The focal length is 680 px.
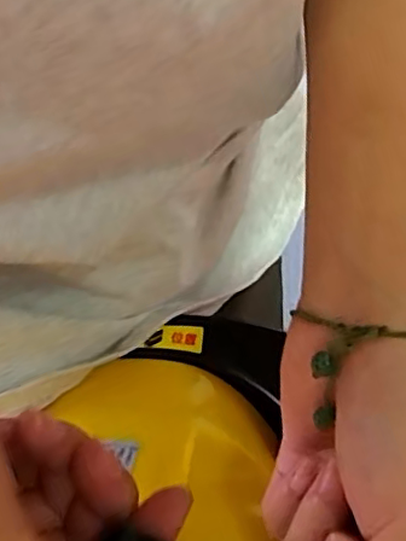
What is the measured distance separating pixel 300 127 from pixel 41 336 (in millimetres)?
264

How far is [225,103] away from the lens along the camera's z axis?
0.227m

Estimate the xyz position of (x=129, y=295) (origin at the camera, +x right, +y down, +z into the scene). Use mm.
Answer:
(-35, 12, 328)

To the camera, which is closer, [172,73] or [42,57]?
[42,57]

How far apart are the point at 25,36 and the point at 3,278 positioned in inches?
6.80

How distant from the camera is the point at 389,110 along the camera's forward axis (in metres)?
0.217

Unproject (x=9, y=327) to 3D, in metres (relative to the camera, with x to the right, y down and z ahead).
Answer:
(-0.086, 0.025, 0.304)

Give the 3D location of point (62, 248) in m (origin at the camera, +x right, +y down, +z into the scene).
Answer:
(-0.051, -0.008, 0.249)

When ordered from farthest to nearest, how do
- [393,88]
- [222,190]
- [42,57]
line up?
[222,190], [393,88], [42,57]

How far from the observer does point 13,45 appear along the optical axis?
0.542 feet

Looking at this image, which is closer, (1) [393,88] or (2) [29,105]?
(2) [29,105]

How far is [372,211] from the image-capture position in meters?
0.217

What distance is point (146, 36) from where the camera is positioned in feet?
0.591

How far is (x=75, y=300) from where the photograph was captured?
327mm

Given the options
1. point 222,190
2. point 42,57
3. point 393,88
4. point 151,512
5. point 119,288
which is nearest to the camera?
point 42,57

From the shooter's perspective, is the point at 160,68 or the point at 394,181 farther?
the point at 394,181

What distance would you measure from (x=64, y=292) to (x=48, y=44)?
0.175 meters

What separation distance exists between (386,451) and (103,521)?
85mm

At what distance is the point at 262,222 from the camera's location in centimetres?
46.5

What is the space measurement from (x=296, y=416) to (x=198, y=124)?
107 mm

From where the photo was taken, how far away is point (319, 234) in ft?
0.774

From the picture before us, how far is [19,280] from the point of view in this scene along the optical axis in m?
0.321

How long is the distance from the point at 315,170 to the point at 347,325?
0.061m
